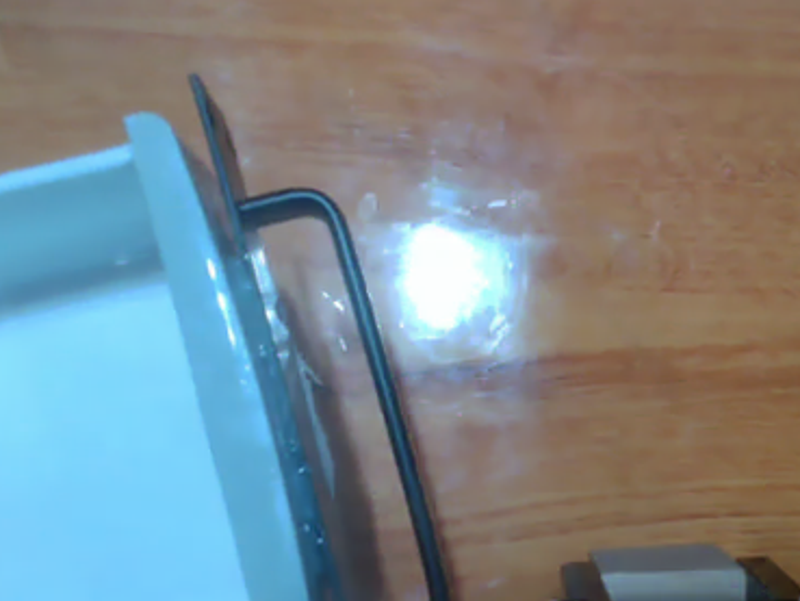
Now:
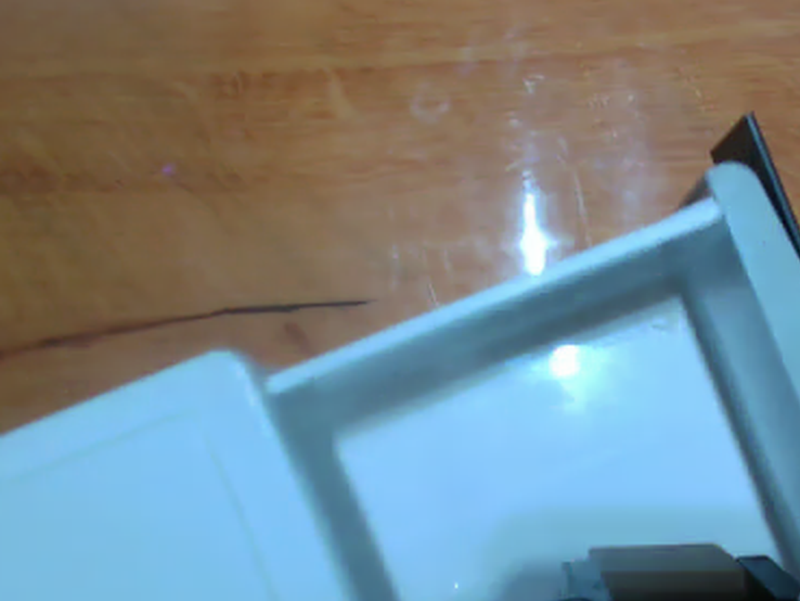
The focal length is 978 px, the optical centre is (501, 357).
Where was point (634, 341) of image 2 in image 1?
[164, 300]
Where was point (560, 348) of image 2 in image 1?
[90, 298]
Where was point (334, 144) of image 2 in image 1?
out of view
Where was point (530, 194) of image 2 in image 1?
hidden
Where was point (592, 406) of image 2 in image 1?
[114, 358]
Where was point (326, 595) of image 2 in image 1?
out of view
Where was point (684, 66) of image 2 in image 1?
[340, 64]
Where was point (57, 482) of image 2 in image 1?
out of view
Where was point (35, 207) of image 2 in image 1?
out of view
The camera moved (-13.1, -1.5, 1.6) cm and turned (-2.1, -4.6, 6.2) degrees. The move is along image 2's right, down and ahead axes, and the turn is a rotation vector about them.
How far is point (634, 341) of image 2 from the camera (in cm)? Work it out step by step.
In image 1: (164, 300)
Lens distortion: small
Corrected for the turn = (164, 300) rotated by (2.1, 4.6, -6.2) degrees = (243, 298)
Shift in x = 243 - 634 = -391 px
Pixels from centre = 243 - 501 = -258 px
Depth = (focal length · move right - pixels from centre · move ahead) / shift = (978 · (-13.1) - (-258) · 1.6) / (-391) = (-12811.8 - (-412.8)) / (-391) = -12399 / (-391) = 31.7 cm
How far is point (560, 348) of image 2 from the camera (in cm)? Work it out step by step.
In image 1: (90, 298)
Lens distortion: small
Corrected for the turn = (90, 298) rotated by (2.1, 4.6, -6.2) degrees = (173, 304)
Shift in x = 173 - 560 = -387 px
Pixels from centre = 173 - 501 = -328 px
Depth = (focal length · move right - pixels from centre · move ahead) / shift = (978 · (-13.1) - (-328) · 1.6) / (-387) = (-12811.8 - (-524.8)) / (-387) = -12287 / (-387) = 31.7 cm
